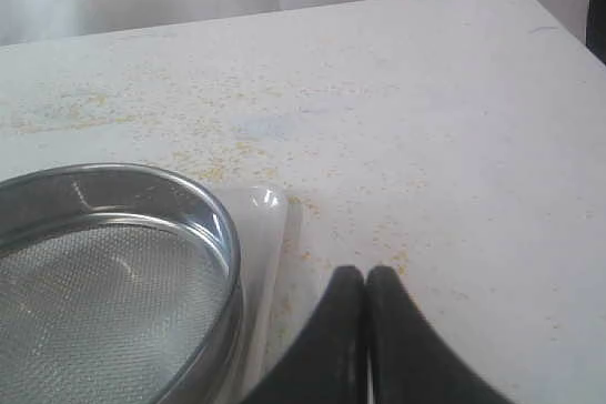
Identify whether the sieve at 105,299 is left or right of the gripper in the image.
(a) left
(b) right
a
What's the forward offset of the sieve at 105,299 from the fingertips along the tool axis?
(a) 17 centimetres
(b) 36 centimetres
(c) 76 centimetres
(d) 159 centimetres
a
